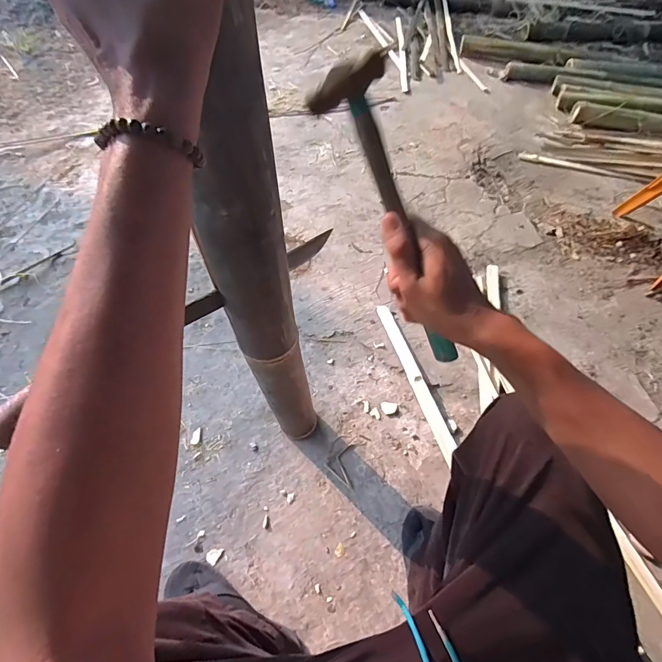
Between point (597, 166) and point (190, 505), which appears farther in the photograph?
point (597, 166)

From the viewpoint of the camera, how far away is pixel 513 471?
46.4 cm

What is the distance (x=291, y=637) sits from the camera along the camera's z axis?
711 mm

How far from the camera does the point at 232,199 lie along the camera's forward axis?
0.313 m

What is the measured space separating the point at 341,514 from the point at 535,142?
5.688 feet

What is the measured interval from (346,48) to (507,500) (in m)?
2.612

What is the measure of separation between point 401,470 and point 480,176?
118.2cm

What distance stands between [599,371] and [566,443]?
35.94 inches

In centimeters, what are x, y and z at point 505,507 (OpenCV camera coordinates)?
(20.2, 20.5, 45.3)

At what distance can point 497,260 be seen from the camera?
4.177ft

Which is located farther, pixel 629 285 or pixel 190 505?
pixel 629 285

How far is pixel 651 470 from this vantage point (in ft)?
0.923

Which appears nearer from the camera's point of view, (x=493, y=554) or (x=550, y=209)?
(x=493, y=554)

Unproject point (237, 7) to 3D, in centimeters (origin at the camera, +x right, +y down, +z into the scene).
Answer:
(-5.4, -18.7, 22.5)

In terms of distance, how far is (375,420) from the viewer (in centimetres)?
96.6

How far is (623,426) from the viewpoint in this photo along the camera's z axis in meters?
0.288

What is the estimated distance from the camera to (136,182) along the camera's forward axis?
0.181 metres

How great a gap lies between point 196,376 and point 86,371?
0.887m

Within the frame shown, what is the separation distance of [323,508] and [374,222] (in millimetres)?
929

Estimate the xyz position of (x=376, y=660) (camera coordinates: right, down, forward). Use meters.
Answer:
(0.043, 0.312, 0.369)

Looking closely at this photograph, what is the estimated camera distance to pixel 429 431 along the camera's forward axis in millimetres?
947

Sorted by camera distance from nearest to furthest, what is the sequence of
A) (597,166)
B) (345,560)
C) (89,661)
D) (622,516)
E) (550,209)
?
(89,661) < (622,516) < (345,560) < (550,209) < (597,166)

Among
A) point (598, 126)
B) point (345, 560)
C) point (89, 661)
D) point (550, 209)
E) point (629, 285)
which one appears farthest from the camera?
point (598, 126)
